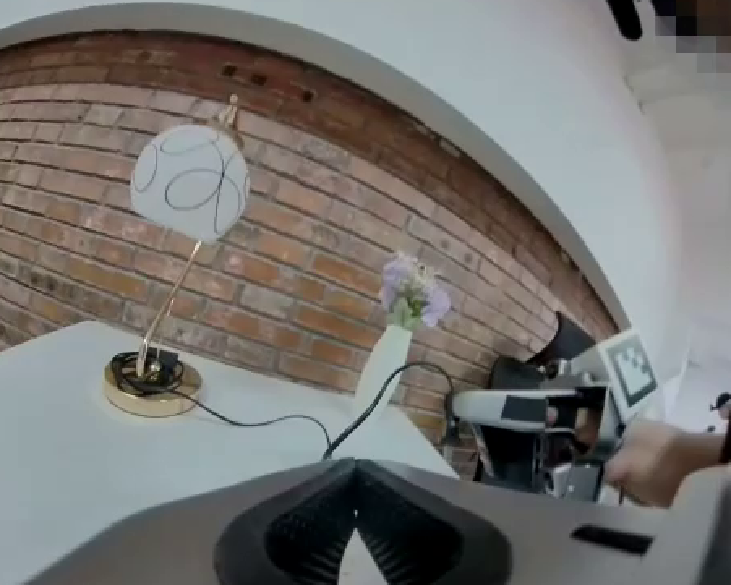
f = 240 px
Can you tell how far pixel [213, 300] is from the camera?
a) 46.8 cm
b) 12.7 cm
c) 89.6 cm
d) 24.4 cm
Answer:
a
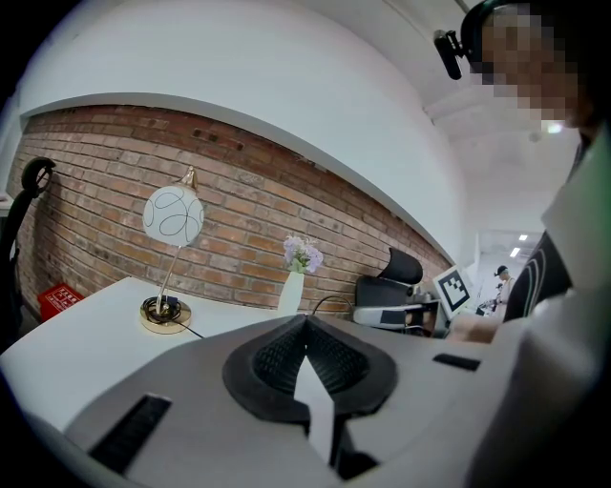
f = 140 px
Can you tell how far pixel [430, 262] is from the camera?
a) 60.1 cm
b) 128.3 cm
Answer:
b
